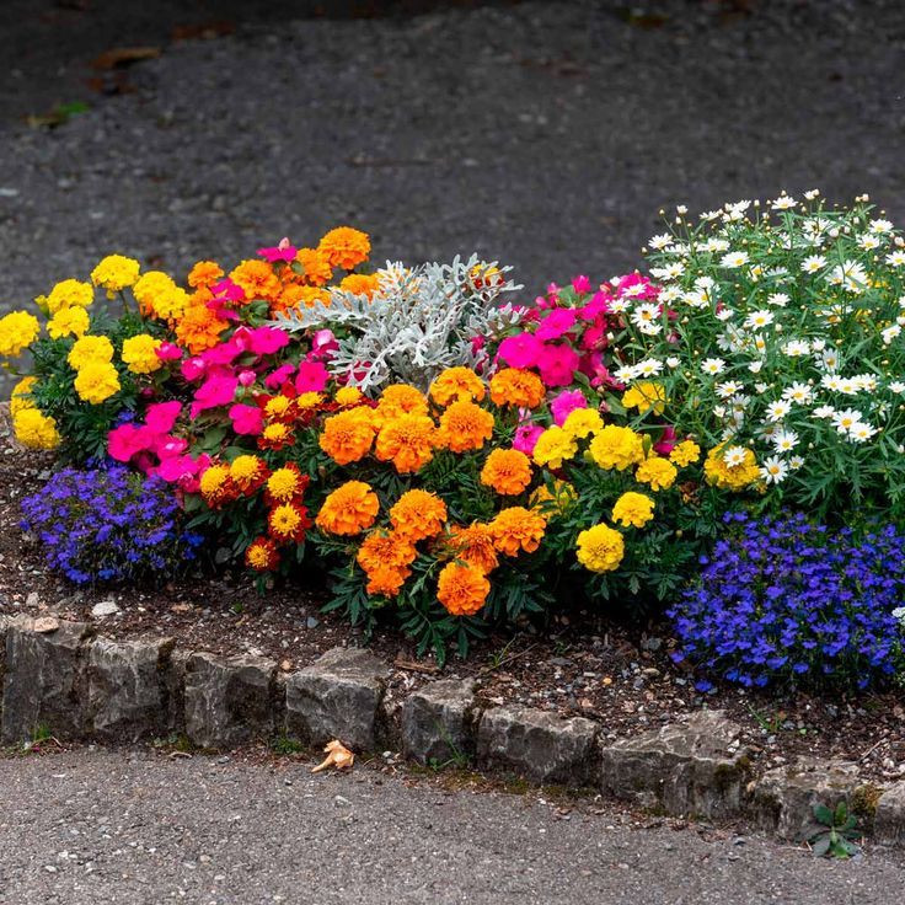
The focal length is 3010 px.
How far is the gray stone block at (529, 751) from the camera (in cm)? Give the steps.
Edge pixels: (476, 733), (595, 758)
Physical span ≈ 28.0 cm
Span in pixels = √((595 − 476)² + (758 − 733)²) = 122 px
Depth = focal length × physical span / span in pixels = 3010 × 28.0 / 122 = 690.8 cm
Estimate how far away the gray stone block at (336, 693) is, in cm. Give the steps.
Edge pixels: (285, 698), (383, 698)
Physical span ≈ 23.8 cm
Span in pixels = 383 − 285 = 98 px
Depth = focal length × physical span / span in pixels = 3010 × 23.8 / 98 = 731.0 cm
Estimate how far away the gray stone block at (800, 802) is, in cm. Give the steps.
Edge pixels: (756, 822), (881, 789)
Physical span ≈ 28.0 cm
Span in pixels = √((881 − 756)² + (822 − 789)²) = 129 px
Depth = focal length × physical span / span in pixels = 3010 × 28.0 / 129 = 653.3 cm
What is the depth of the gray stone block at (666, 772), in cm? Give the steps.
Edge pixels: (601, 765), (750, 765)
Physical span ≈ 33.6 cm
Span in pixels = 750 − 601 = 149 px
Depth = focal length × physical span / span in pixels = 3010 × 33.6 / 149 = 678.8 cm
